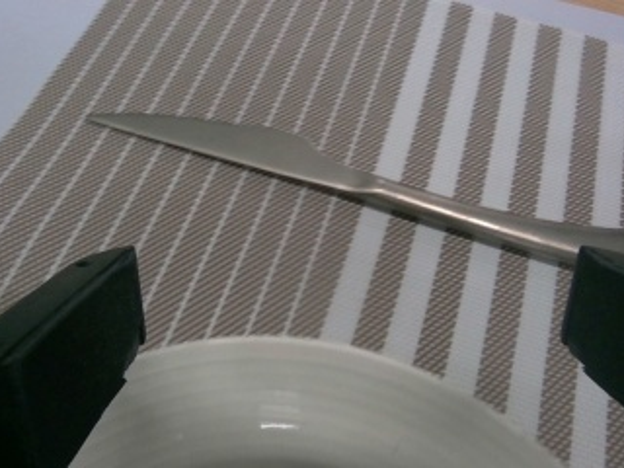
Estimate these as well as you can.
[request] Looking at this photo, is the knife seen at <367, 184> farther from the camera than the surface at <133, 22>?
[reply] No
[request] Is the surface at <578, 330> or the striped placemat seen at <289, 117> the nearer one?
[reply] The surface at <578, 330>
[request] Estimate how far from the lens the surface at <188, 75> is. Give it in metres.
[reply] 0.193 m
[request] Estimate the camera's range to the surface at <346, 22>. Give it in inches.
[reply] 8.2 in
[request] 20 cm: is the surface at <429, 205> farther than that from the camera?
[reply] No
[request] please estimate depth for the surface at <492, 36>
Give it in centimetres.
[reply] 20.8 cm
